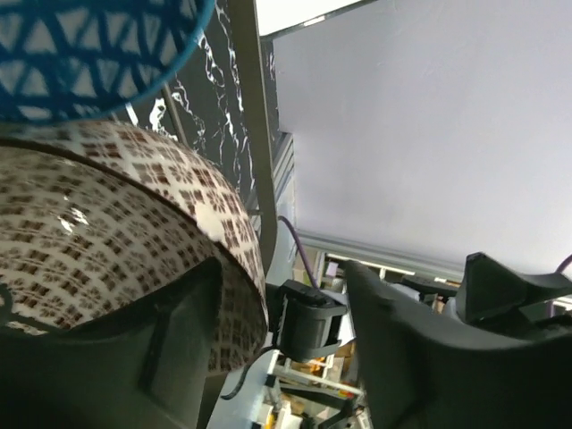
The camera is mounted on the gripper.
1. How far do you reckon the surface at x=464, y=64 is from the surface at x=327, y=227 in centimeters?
approx 43.6 cm
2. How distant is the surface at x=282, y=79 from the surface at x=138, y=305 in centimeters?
approx 53.1 cm
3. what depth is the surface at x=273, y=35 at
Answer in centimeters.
About 31.0 cm.
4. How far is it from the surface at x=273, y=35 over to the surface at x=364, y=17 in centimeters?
Straight line: 21.3 cm.
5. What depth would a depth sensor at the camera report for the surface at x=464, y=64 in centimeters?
It's 47.1 cm away.
